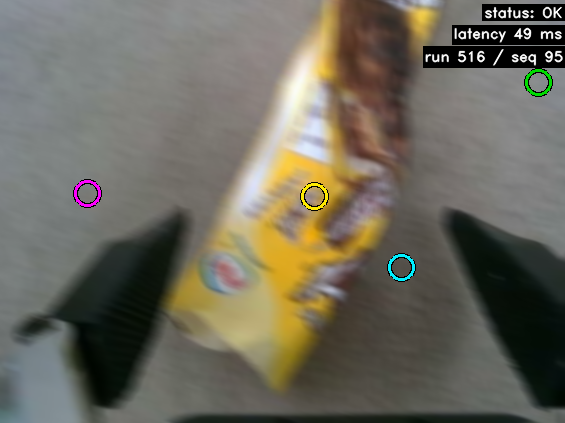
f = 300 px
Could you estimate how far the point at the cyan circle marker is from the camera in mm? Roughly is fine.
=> 137 mm
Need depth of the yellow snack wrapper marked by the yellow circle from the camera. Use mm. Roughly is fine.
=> 126 mm
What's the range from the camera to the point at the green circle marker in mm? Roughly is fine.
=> 147 mm
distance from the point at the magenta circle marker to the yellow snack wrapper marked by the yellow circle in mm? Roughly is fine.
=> 123 mm
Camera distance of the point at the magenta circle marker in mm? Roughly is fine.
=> 163 mm
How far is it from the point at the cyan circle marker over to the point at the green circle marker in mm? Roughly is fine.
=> 100 mm
